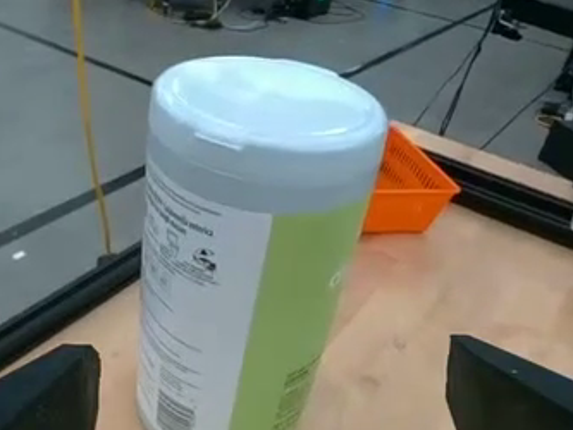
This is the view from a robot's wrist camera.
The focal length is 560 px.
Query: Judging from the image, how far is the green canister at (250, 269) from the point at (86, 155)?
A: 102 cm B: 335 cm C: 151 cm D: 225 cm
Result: D: 225 cm
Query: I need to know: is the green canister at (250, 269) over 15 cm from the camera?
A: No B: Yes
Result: B: Yes
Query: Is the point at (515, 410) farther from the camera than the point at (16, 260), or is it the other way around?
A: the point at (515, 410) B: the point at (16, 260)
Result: B: the point at (16, 260)
